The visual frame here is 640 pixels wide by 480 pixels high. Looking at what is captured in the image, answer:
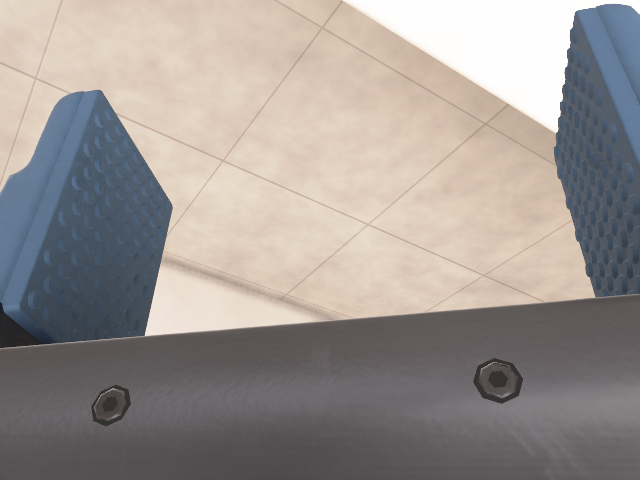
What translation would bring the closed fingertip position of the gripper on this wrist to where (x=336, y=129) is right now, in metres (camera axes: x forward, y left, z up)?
(1.437, -0.039, 0.263)

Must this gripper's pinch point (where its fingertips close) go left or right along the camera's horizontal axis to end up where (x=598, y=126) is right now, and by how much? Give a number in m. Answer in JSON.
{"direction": "right", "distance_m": 0.041}

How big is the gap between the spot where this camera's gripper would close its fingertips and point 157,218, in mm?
48

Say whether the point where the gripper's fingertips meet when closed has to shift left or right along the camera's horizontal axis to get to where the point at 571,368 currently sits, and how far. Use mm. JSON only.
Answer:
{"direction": "right", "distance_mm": 21}

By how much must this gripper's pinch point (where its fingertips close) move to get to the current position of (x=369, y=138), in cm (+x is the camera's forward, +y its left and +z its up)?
(146.0, -12.7, 24.3)

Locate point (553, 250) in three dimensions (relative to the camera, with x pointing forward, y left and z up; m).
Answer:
(1.968, -0.764, -0.034)

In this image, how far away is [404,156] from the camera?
163.9cm

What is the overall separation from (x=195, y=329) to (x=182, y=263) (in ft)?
0.781

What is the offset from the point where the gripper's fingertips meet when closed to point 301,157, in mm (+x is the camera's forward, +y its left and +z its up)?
(1521, 55, 201)

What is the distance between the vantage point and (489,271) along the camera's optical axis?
81.58 inches

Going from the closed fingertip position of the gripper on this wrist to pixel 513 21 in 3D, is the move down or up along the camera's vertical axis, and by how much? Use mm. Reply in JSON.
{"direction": "up", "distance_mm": 151}

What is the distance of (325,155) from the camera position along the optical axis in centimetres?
164.2

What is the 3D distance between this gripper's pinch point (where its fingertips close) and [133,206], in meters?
0.047

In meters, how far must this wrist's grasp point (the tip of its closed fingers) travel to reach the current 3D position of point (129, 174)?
0.047

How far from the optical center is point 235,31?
1340 millimetres

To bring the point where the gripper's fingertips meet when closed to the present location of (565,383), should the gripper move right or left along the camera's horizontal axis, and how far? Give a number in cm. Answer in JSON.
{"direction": "right", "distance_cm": 2.0}

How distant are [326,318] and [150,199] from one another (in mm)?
2218

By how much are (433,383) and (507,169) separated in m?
1.701

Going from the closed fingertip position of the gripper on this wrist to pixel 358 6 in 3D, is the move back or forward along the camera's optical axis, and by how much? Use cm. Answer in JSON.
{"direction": "forward", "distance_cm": 34.9}

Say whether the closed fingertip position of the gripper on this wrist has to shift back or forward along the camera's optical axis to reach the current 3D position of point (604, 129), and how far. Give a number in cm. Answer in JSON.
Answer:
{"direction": "back", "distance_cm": 3.4}
